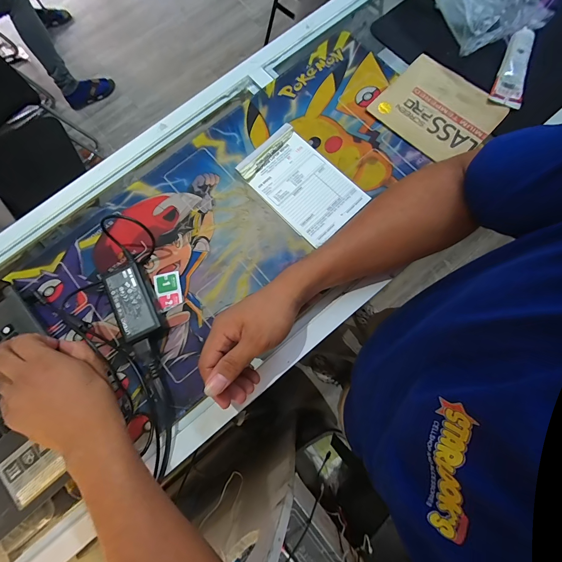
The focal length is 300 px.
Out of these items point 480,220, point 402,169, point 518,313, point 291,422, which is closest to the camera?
point 518,313

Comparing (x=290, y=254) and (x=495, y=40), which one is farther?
(x=495, y=40)

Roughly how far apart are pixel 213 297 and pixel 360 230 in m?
0.201

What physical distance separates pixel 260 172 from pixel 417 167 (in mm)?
224

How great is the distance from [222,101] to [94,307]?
36.2 centimetres

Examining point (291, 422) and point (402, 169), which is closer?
point (402, 169)

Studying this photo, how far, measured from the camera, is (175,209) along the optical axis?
1.386 ft

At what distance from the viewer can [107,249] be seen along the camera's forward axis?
415 millimetres

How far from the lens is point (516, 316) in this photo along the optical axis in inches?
8.31

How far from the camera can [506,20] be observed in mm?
434

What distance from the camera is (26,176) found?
125.7cm

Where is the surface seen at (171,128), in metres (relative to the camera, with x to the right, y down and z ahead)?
(-0.170, -0.237, 0.466)

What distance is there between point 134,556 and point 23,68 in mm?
2826

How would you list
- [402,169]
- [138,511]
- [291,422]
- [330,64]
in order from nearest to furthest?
1. [138,511]
2. [402,169]
3. [330,64]
4. [291,422]

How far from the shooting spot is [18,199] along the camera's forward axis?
1258mm

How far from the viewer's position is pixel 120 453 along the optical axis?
11.56 inches

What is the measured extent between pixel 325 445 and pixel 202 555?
0.974 metres

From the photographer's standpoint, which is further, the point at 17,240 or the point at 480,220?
the point at 17,240

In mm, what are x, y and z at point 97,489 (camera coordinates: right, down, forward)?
(-165, 189, 271)

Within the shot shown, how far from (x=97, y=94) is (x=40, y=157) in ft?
2.765

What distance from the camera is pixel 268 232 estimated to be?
40.9cm

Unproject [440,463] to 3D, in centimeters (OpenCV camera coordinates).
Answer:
(11.5, 13.1, 21.6)

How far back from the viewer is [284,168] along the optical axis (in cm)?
42.9
